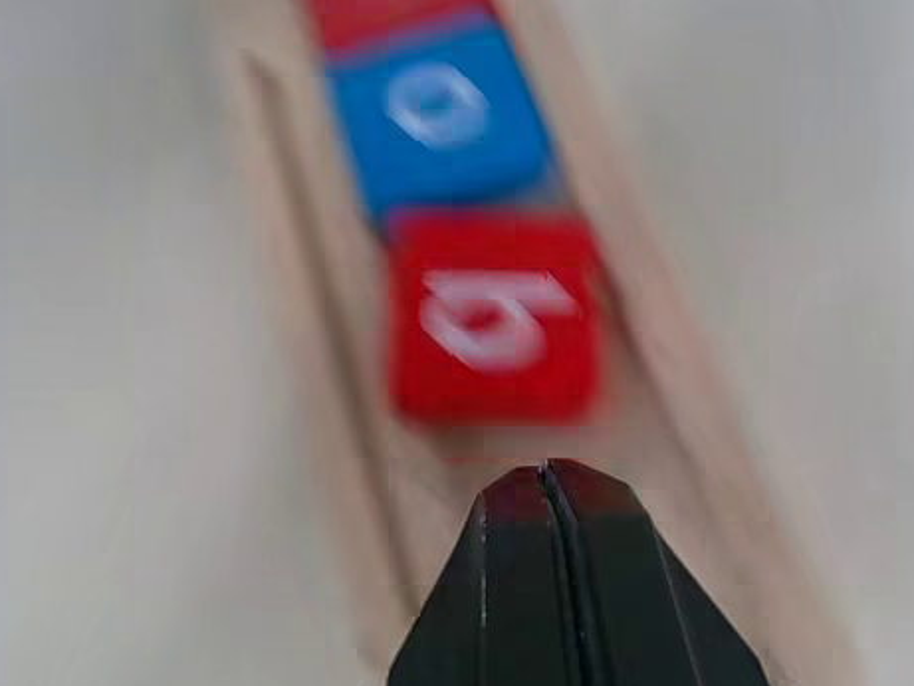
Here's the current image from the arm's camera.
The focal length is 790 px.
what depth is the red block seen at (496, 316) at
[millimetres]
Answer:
111 millimetres
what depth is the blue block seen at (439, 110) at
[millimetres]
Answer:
127 millimetres
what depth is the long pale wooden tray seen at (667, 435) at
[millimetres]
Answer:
118 millimetres
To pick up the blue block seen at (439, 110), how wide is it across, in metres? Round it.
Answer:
0.03 metres
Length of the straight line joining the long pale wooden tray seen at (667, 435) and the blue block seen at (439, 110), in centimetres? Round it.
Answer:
6 centimetres
